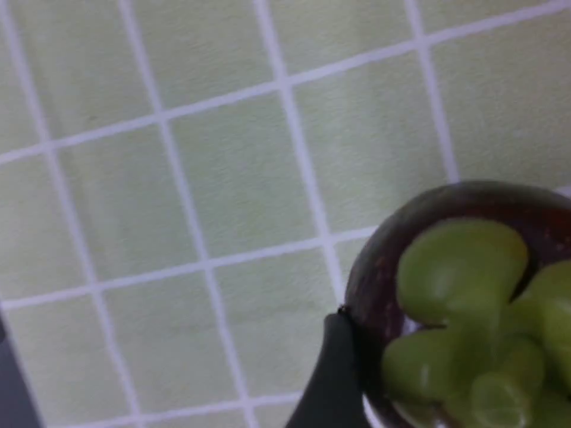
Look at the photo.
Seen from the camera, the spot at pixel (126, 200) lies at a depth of 17.0 cm.
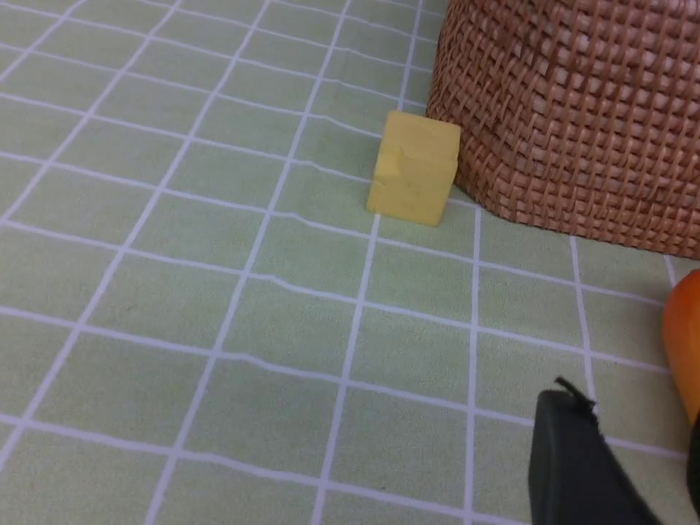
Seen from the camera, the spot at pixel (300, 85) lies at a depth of 37.7 cm.
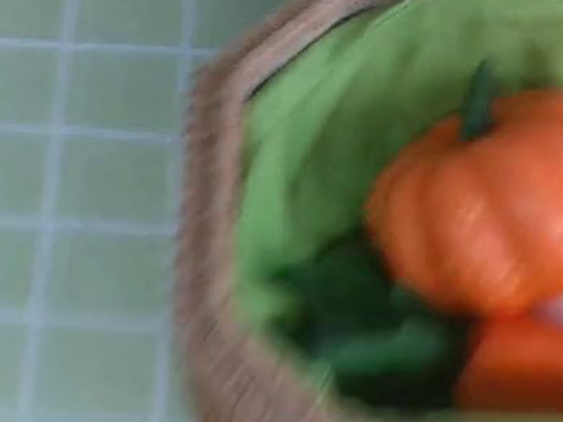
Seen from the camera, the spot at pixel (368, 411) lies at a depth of 38.5 cm.
